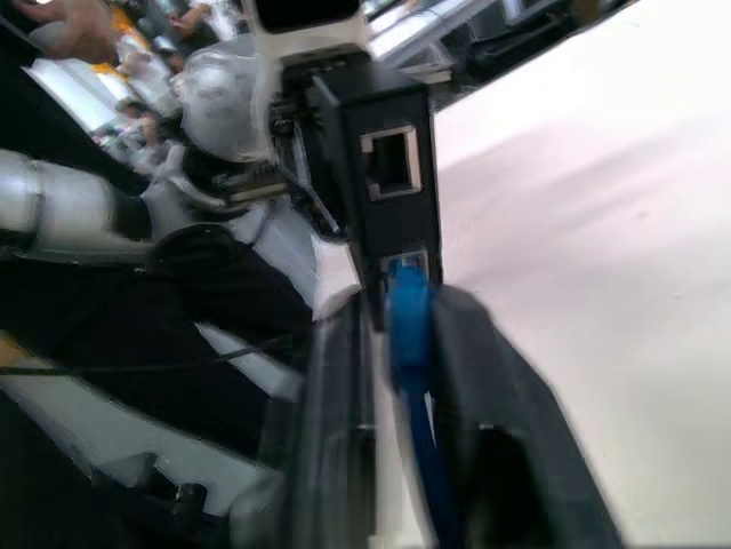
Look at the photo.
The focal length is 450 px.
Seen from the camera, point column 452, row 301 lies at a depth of 85 millimeters.
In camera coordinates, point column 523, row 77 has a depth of 516 millimeters.
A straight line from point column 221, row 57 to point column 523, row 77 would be 386 millimeters long.
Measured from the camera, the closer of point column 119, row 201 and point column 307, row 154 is point column 307, row 154.
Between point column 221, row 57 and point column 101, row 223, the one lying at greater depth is point column 101, row 223.
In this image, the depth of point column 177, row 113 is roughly 311 millimeters.
